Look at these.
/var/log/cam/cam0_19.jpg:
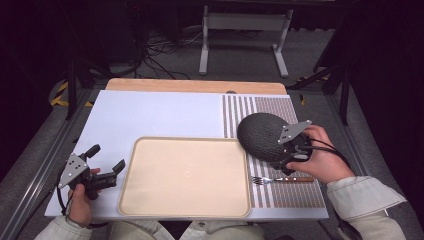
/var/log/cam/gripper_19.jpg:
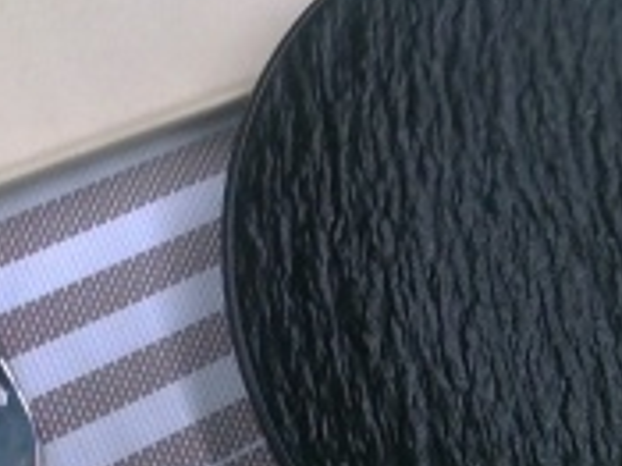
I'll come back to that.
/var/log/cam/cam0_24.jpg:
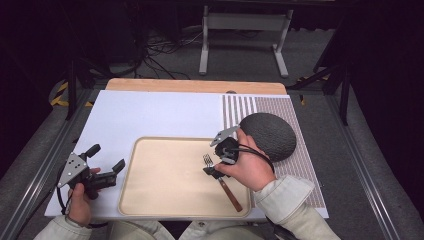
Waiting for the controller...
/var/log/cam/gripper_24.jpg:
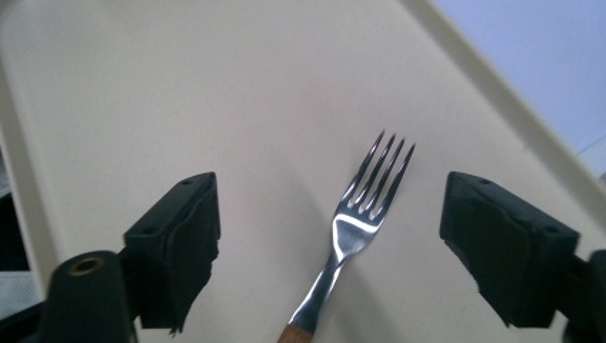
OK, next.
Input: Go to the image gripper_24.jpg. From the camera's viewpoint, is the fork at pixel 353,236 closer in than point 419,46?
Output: yes
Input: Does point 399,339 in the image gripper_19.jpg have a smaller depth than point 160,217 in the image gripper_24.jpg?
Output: no
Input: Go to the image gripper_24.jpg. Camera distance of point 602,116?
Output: 19.3 centimetres
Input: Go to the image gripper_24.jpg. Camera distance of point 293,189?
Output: 18.4 centimetres
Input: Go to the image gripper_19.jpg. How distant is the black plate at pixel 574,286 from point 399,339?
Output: 5.5 centimetres
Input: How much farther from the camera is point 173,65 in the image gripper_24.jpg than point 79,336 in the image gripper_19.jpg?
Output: 2.9 centimetres
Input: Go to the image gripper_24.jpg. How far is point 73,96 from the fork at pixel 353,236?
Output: 21.0 centimetres
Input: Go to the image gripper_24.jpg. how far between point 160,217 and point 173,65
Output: 18.2 centimetres
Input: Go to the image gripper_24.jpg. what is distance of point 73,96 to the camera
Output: 21.3 centimetres
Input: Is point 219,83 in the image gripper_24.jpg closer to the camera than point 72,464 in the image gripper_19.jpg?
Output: no
